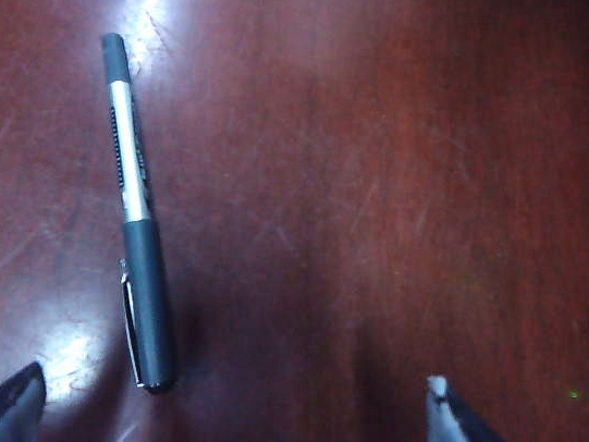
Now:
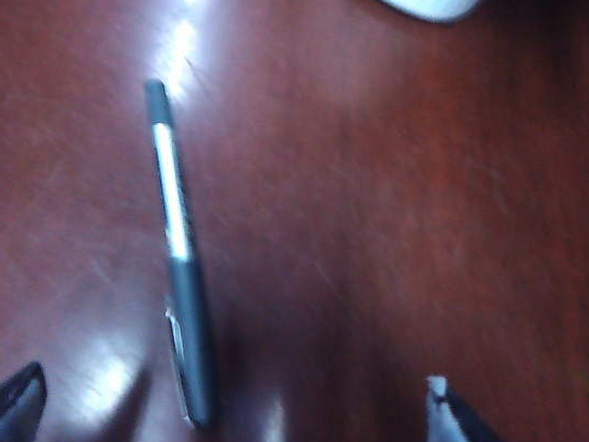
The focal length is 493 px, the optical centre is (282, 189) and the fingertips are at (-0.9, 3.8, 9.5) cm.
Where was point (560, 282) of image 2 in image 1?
[518, 253]
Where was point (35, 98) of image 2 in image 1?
out of view
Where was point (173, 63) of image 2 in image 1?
[134, 18]
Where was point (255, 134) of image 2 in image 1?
[219, 96]
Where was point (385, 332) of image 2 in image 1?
[346, 298]
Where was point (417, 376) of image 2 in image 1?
[376, 341]
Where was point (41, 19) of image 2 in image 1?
out of view
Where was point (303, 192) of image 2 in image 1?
[268, 158]
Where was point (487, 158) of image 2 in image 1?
[453, 129]
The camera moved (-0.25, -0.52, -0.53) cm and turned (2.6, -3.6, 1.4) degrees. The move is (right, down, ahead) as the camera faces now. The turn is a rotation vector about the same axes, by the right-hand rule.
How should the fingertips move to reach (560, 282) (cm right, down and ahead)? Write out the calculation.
Match in image 1: (518, 253)
Lens distortion: small
Without the rotation = (518, 253) rotated by (-2.6, 3.6, -1.4) degrees = (561, 272)
Disparity in y = 272 − 282 = -10 px
Pixels from centre = 272 − 189 = 83 px
Depth = (focal length × move down − pixels from centre × move ahead) / disparity = (493 × (-0.52) − 83 × (-0.53)) / (-10) = (-256.36 − (-43.99)) / (-10) = -212.37 / (-10) = 21.2 cm
Right of the camera ≈ 11.8 cm
Down from the camera ≈ 4.0 cm
From the fingertips = (right, down, depth) − fingertips = (11.8, 4.0, 21.2) − (-0.9, 3.8, 9.5) = (12.7, 0.2, 11.7) cm
Would the fingertips close on that exact spot? no
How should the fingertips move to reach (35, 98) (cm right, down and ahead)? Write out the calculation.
Match in image 1: out of view, so can't triangulate
Depth by eye ≈ 21.2 cm
Right of the camera = (x − centre x) × depth / focal length = (35 − 282) × 21.2 / 493 = -10.6 cm
Down from the camera = (y − centre y) × depth / focal length = (98 − 189) × 21.2 / 493 = -3.9 cm
From the fingertips = (right, down, depth) − fingertips = (-10.6, -3.9, 21.2) − (-0.9, 3.8, 9.5) = (-9.7, -7.7, 11.7) cm
Would the fingertips close on that exact spot? no
